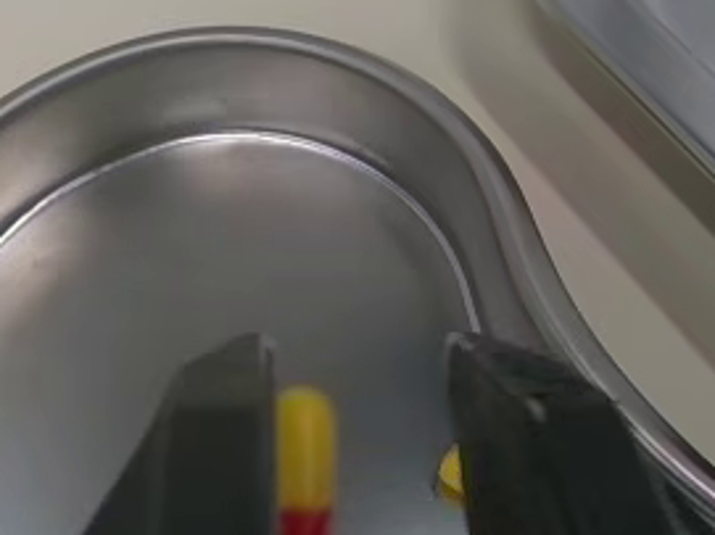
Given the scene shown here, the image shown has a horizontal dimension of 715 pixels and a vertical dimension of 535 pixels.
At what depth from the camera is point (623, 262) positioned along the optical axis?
16.5 cm

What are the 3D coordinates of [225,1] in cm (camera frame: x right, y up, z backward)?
(-2.5, 5.1, -19.7)

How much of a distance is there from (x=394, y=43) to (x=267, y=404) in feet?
0.399

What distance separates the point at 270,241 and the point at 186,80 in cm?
3.1

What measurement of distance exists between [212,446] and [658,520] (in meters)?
0.031

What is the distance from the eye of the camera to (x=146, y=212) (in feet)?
0.554

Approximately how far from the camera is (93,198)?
0.170 metres

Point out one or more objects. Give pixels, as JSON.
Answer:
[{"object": "red-yellow capsule", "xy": [307, 483]}]

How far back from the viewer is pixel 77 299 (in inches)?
6.52

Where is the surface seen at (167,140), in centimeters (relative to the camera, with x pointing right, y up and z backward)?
(-3.1, 2.1, -17.1)

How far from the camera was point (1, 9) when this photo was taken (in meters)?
0.202

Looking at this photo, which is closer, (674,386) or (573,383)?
(573,383)

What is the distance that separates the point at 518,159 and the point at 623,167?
0.017 m

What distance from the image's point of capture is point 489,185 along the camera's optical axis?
159 mm

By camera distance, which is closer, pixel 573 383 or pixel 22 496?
pixel 573 383

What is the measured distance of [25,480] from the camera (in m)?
0.155

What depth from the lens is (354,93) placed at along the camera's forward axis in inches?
6.61

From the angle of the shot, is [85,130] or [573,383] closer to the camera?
[573,383]
